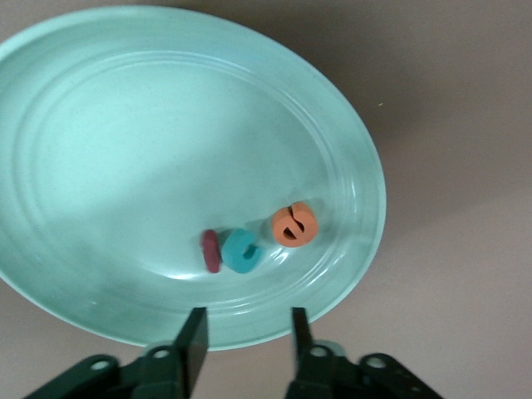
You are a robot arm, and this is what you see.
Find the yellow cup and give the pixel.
Not in this picture.

